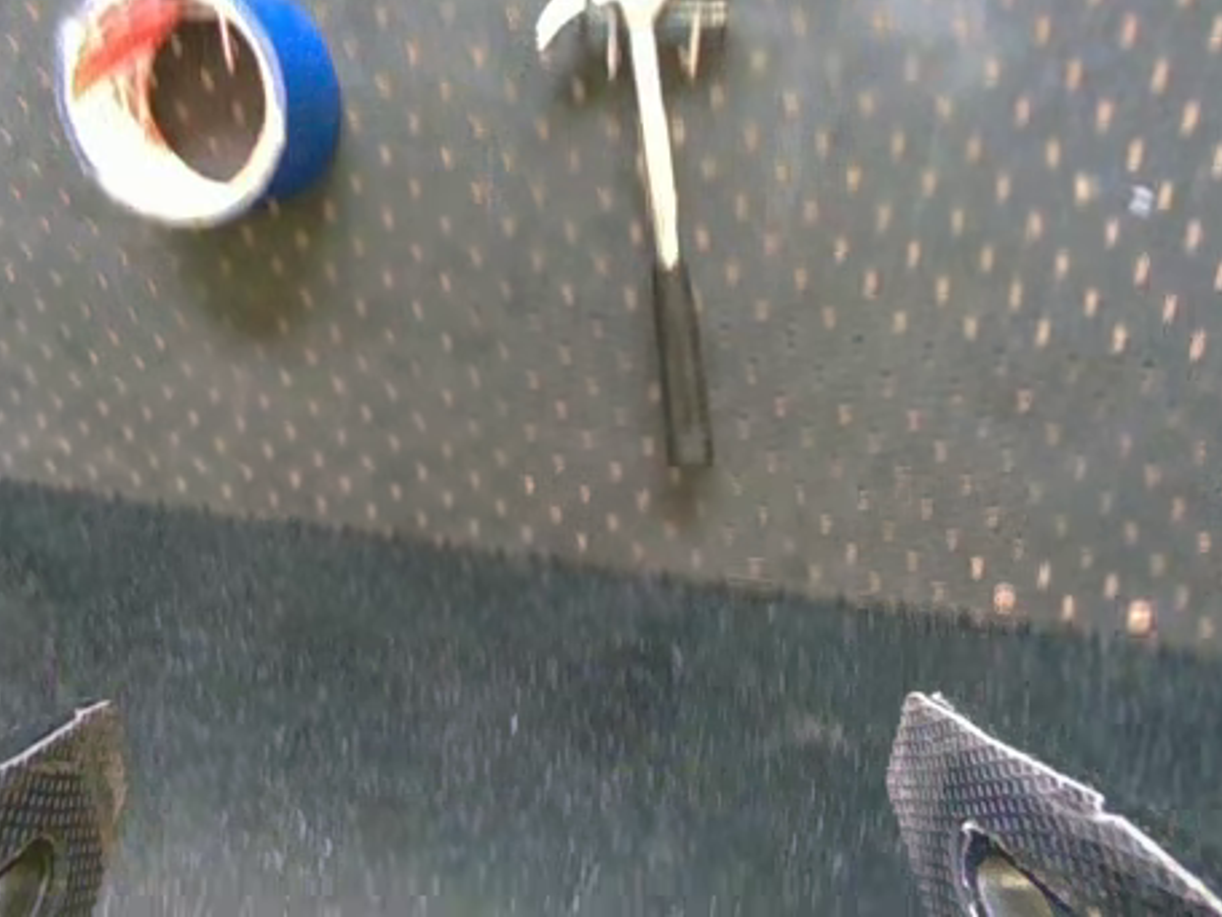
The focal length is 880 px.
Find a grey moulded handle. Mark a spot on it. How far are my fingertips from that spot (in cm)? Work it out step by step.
Where the fingertips would meet: pixel (512, 712), depth ≈ 9.9 cm
Grey moulded handle: pixel (671, 285), depth ≈ 35.4 cm
Forward = object depth − fingertip depth = 35.4 − 9.9 = 25.5 cm
Right of the fingertips ≈ 6.5 cm
Down from the fingertips ≈ -9.4 cm
Straight-line distance = √(forward² + right² + down²) = √(25.5² + 6.5² + (-9.4)²) = 27.9 cm
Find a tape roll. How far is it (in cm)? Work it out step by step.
Position in the image: (148, 178)
Opposite edges: (67, 136), (323, 40)
Span in the image = √((323 − 67)² + (136 − 40)²) = 273 px
Real span ≈ 10.3 cm
Distance from the camera = focal length × real span / span in the image = 880 × 10.3 / 273 = 33.2 cm
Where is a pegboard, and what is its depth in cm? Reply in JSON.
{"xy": [1025, 148], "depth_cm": 31.0}
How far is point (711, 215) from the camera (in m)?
0.342
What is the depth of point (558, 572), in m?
0.413
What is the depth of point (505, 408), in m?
0.395
